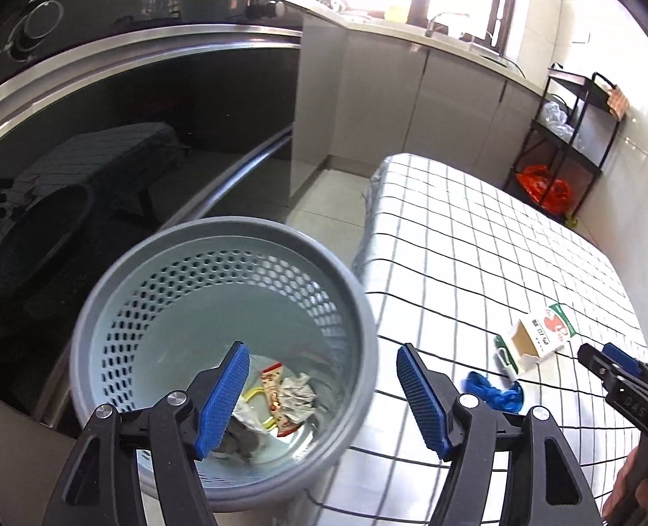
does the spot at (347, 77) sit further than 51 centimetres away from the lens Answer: Yes.
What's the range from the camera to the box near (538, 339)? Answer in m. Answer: 0.198 metres.
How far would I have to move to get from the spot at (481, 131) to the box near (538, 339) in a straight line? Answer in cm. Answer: 110.8 centimetres.
